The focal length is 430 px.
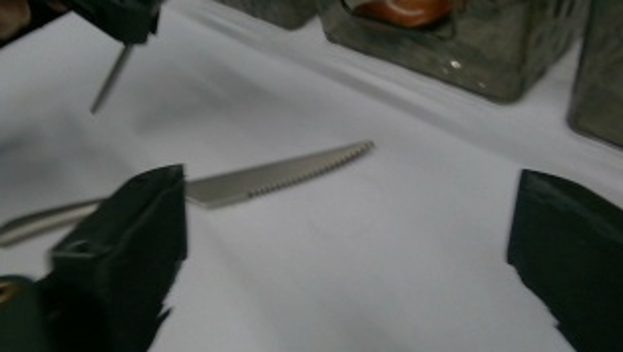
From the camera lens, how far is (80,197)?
0.270 meters

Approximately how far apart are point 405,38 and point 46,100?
0.310 meters

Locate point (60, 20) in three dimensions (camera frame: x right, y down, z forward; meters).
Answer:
(-0.298, -0.184, 0.498)

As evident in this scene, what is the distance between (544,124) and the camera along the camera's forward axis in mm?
214

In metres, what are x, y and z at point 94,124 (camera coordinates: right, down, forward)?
(-0.165, -0.039, 0.324)

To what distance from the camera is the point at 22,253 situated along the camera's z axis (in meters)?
0.250

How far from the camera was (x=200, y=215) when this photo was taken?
23.5cm

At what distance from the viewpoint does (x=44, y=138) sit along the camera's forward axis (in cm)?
32.9

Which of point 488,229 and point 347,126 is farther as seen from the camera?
point 347,126

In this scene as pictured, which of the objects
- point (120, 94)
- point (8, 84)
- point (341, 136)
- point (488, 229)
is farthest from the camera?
point (8, 84)

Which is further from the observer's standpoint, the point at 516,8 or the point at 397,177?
the point at 397,177

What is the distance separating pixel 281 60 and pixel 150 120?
4.11 inches

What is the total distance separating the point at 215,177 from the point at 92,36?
11.72 inches

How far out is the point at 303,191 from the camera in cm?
22.6

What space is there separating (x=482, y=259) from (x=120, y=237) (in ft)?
0.492

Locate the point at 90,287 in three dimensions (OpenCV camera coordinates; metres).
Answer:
(-0.032, 0.016, 0.062)

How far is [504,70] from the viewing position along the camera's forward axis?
0.702ft

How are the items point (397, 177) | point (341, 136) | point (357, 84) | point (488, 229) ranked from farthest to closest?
point (357, 84), point (341, 136), point (397, 177), point (488, 229)

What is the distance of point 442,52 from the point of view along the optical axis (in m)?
0.235

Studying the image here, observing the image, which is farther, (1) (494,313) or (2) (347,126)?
(2) (347,126)

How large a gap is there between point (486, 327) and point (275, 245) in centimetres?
9.7

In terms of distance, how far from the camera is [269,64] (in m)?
0.314

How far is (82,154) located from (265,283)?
0.187m
